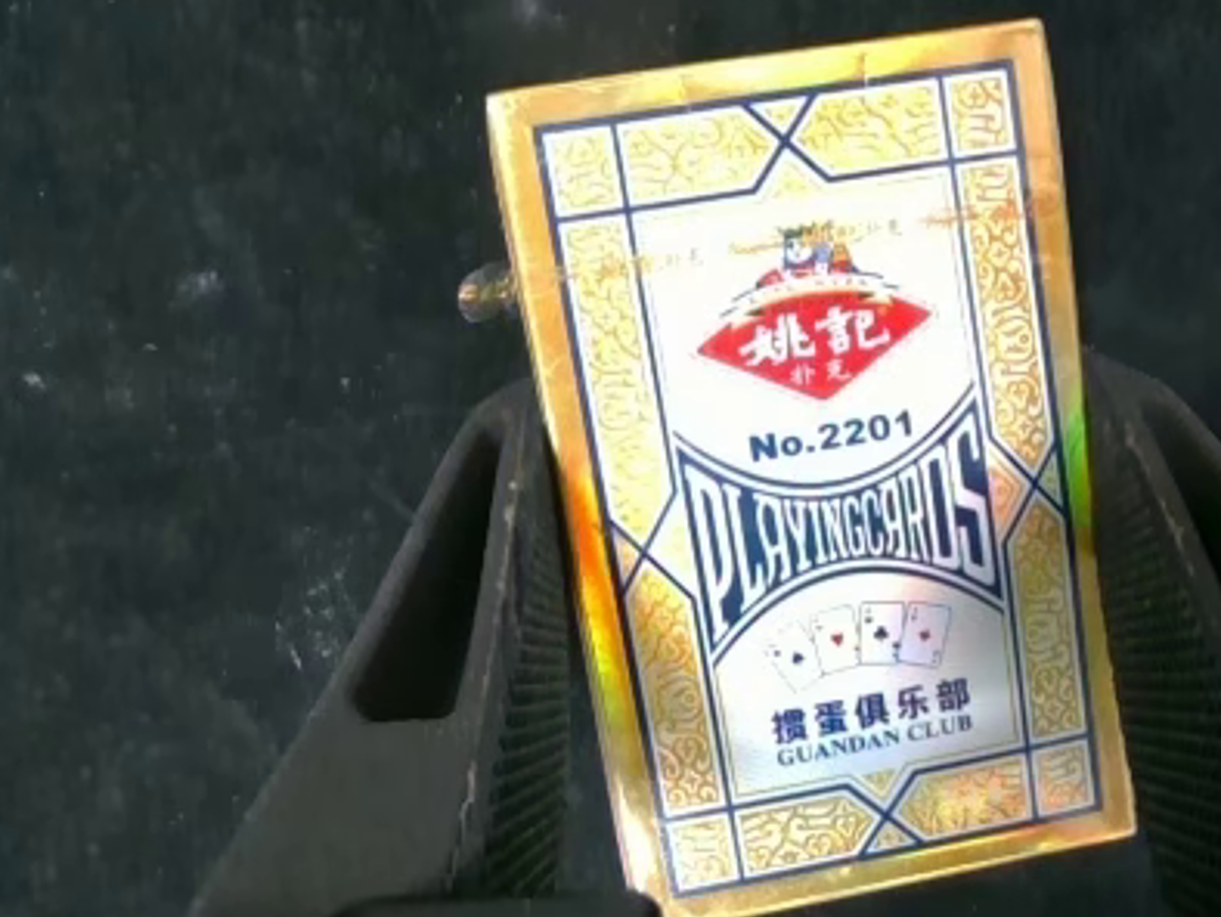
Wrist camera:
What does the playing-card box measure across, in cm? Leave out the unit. 6.0
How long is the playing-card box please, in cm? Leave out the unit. 9.6
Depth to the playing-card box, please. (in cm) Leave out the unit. 10.9
